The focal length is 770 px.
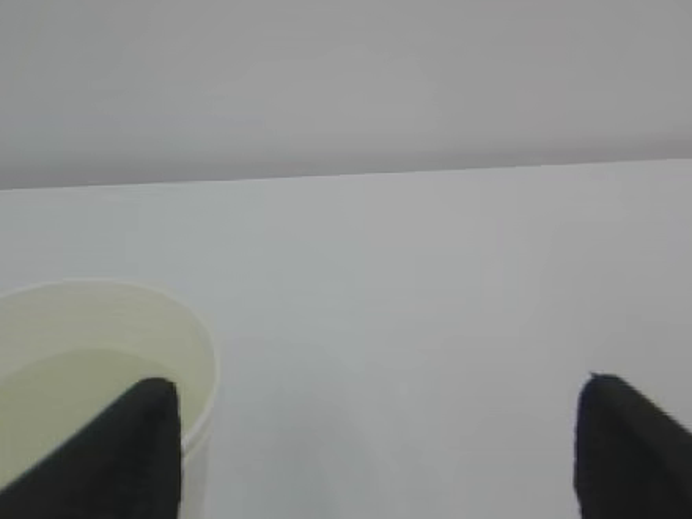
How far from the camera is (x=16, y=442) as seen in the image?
7.34 inches

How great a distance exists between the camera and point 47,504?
8.2 centimetres

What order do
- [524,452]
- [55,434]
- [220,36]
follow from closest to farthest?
[55,434], [524,452], [220,36]

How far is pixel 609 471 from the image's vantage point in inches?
4.09

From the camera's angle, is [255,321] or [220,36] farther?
[220,36]

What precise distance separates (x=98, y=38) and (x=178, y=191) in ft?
0.274

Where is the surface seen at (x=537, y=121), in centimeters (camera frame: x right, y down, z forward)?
(11.7, -8.4, 46.7)

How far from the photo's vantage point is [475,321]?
33.6 centimetres

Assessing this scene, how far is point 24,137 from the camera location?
40.3 centimetres

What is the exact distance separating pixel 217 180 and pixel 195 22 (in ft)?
0.310

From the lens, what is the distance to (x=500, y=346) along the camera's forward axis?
1.061ft

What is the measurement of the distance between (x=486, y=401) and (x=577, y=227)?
0.148 m

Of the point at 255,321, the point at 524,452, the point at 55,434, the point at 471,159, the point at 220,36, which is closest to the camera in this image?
the point at 55,434

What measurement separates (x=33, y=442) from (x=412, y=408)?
0.144 metres

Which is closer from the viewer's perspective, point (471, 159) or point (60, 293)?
point (60, 293)

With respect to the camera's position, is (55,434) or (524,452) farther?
(524,452)

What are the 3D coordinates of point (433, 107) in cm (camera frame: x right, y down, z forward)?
(5.1, -8.8, 44.4)

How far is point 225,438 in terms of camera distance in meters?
0.274

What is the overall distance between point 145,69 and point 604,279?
0.250m

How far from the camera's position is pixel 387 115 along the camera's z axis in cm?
44.1

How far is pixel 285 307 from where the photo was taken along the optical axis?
33.4cm

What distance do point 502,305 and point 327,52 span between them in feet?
0.541

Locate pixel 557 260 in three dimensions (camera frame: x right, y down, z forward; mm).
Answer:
(104, 0, 379)
